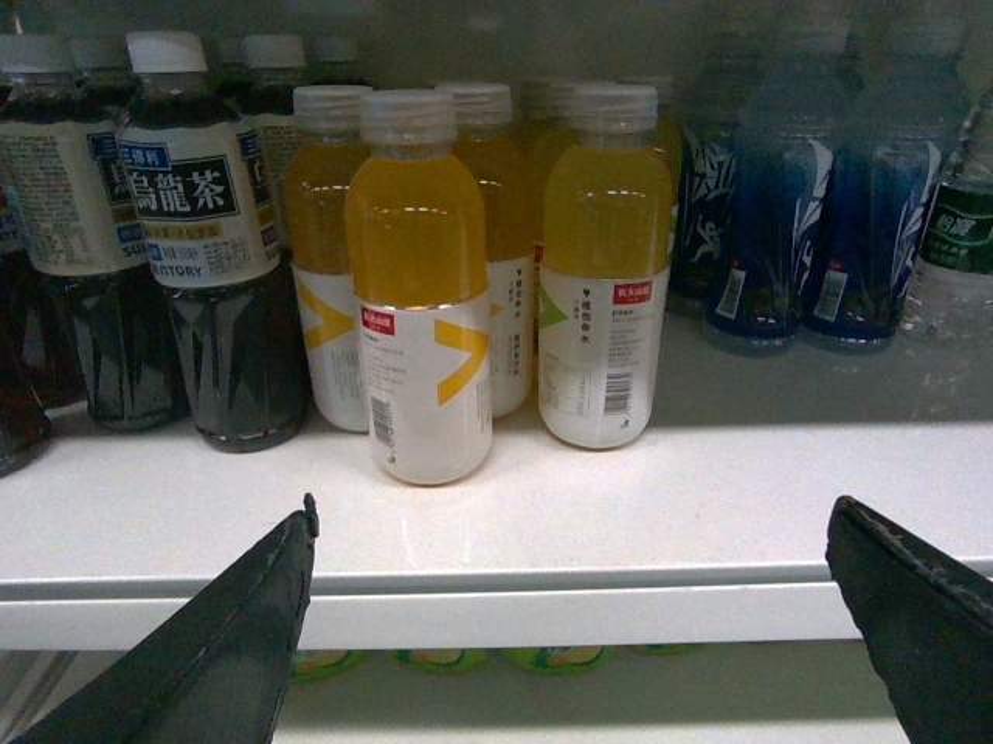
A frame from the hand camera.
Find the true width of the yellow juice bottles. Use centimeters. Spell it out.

six centimetres

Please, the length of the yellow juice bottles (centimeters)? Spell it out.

eighteen centimetres

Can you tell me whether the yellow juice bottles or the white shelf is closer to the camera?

the yellow juice bottles

